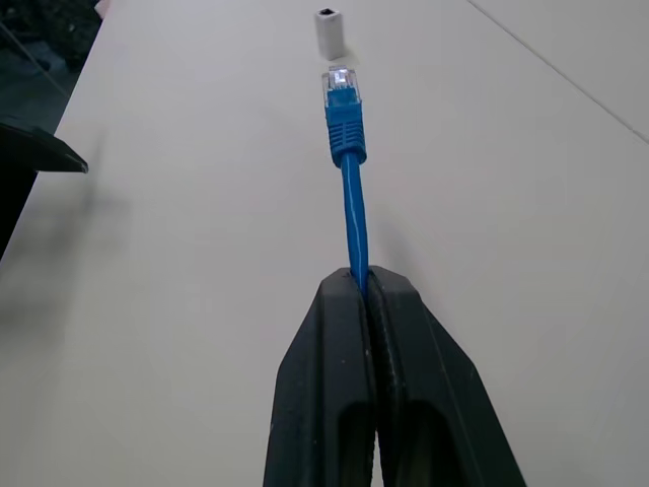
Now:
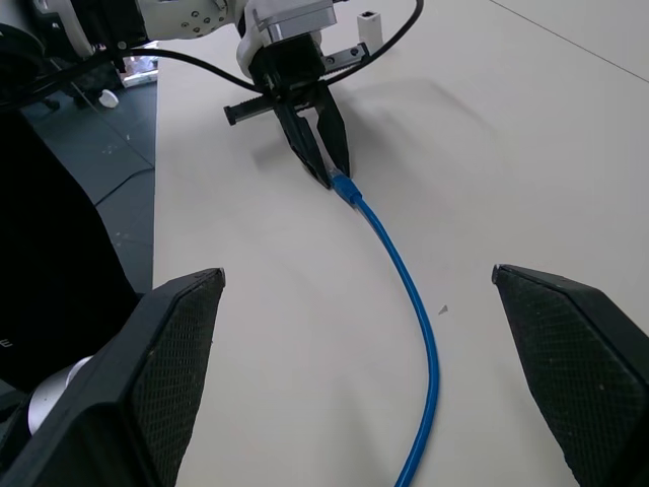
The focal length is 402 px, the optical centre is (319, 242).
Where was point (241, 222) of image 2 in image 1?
[113, 276]
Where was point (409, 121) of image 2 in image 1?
hidden
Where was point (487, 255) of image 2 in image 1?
hidden
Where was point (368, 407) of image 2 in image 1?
out of view
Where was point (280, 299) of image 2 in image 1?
[122, 398]
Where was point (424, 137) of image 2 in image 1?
hidden
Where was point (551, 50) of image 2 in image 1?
[526, 93]
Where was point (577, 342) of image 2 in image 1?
on the gripper
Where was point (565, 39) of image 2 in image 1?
[544, 81]
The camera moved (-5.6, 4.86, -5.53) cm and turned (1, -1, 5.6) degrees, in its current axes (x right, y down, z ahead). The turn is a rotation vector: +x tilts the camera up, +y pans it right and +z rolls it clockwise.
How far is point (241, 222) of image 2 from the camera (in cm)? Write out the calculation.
Match in image 1: (113, 276)
Lens distortion: small
Without the rotation = (113, 276) rotated by (-1, 1, -5.6) degrees = (126, 302)
Parallax in x = 126 - 241 = -115 px
Pixels from centre = 126 - 319 = -193 px
Depth = (focal length × move right - pixels from centre × move ahead) / parallax = (402 × (-5.6) - (-193) × (-5.53)) / (-115) = (-2251.2 - 1067.29) / (-115) = -3318.49 / (-115) = 28.9 cm
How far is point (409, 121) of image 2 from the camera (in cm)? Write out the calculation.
Match in image 1: hidden, so can't triangulate
Depth by eye ≈ 31.6 cm
